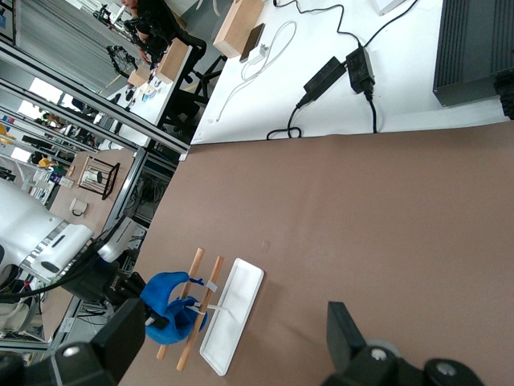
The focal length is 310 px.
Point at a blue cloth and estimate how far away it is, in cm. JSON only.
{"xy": [156, 293], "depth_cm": 51.5}
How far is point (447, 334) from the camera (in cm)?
40.7
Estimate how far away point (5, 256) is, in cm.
45.0
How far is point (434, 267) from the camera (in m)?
0.449
